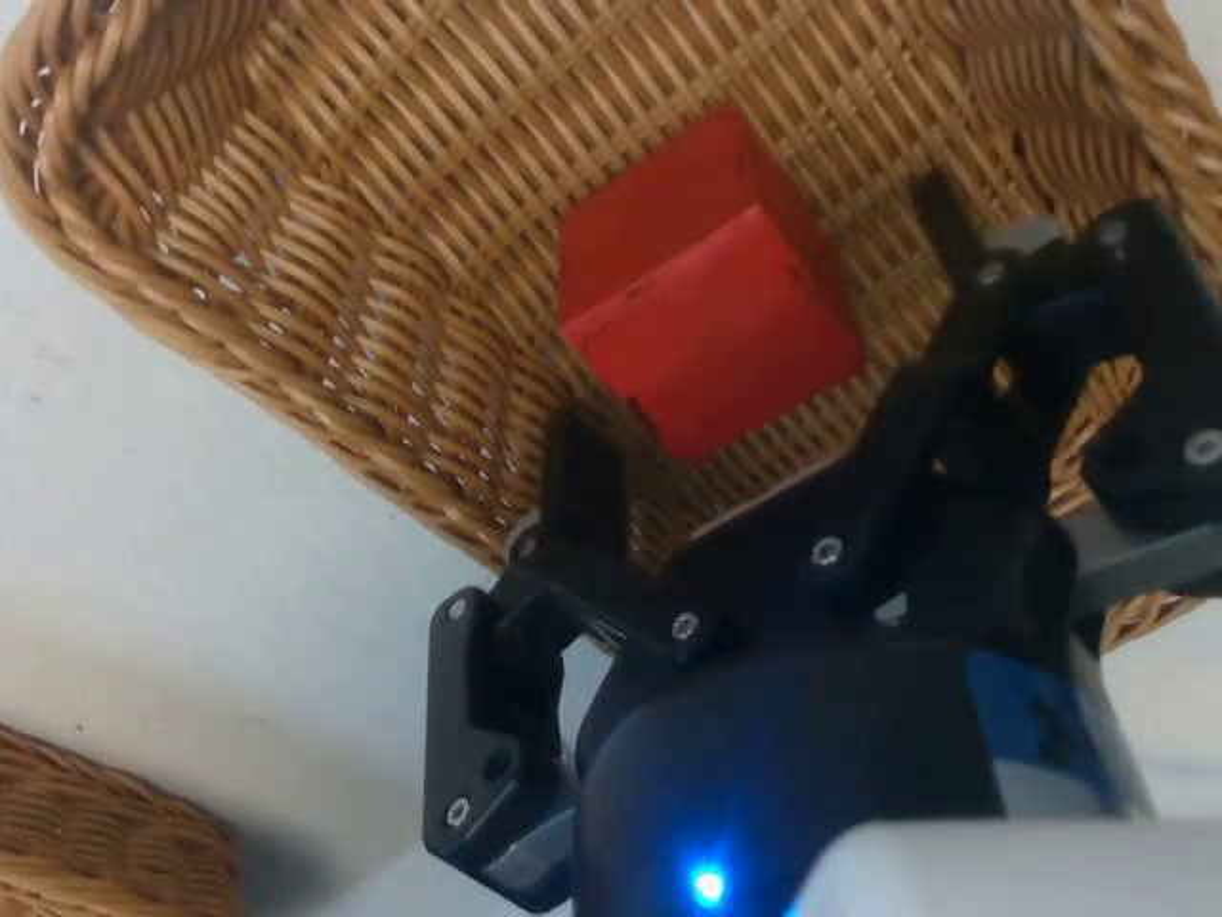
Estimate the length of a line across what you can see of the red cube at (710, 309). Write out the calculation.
Actual size ≈ 6.7 cm
Edges: (621, 175), (781, 415)
Apparent size = √((781 - 621)² + (415 - 175)²) = 288 px
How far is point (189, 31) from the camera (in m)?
0.22
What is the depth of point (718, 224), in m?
0.22
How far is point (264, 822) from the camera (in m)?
0.47
